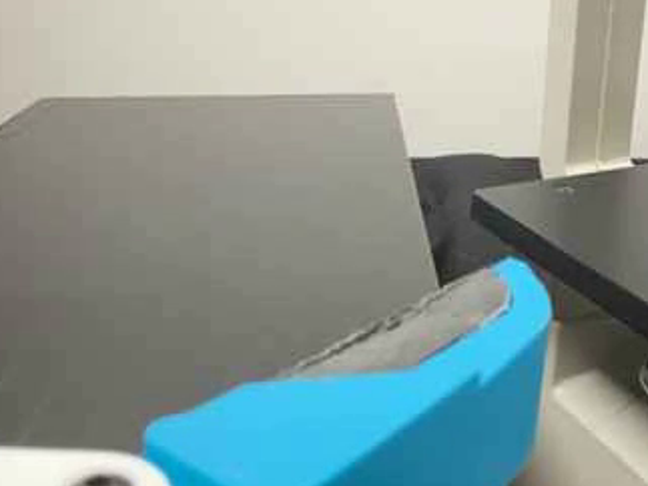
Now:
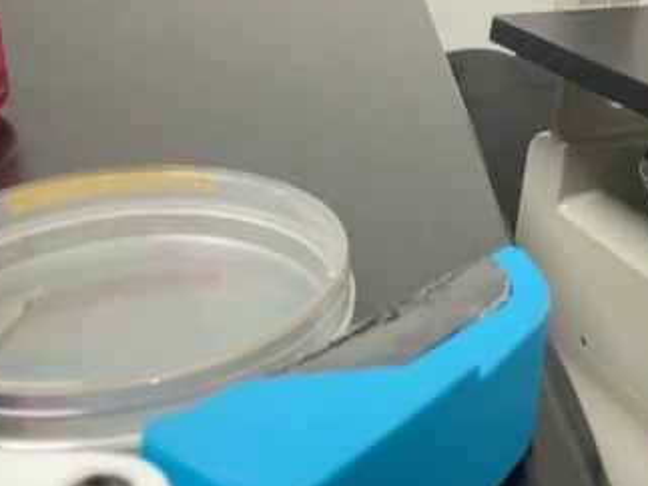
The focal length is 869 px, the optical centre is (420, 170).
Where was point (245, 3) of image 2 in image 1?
[217, 158]
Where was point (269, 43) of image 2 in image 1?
[237, 218]
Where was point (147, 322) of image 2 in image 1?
out of view
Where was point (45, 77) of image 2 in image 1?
out of view
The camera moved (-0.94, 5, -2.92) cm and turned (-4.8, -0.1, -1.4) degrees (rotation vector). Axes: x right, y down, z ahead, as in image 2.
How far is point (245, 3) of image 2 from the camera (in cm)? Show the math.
Match in image 1: (217, 158)
Lens distortion: small
Without the rotation = (217, 158) rotated by (4.8, 0.1, 1.4) degrees = (219, 80)
Shift in y = 80 − 3 = 77 px
Pixels from centre = 80 − 170 = -90 px
Depth = (focal length × move down − pixels from centre × move ahead) ÷ shift = (869 × 5 − (-90) × (-2.92)) ÷ 77 = (4345 − 262.8) ÷ 77 = 4082.2 ÷ 77 = 53.0 cm
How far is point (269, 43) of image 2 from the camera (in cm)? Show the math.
Match in image 1: (237, 218)
Lens distortion: small
Without the rotation = (237, 218) rotated by (4.8, 0.1, 1.4) degrees = (239, 141)
Shift in y = 141 − 43 = 98 px
Pixels from centre = 141 − 170 = -29 px
Depth = (focal length × move down − pixels from centre × move ahead) ÷ shift = (869 × 5 − (-29) × (-2.92)) ÷ 98 = (4345 − 84.68) ÷ 98 = 4260.32 ÷ 98 = 43.5 cm
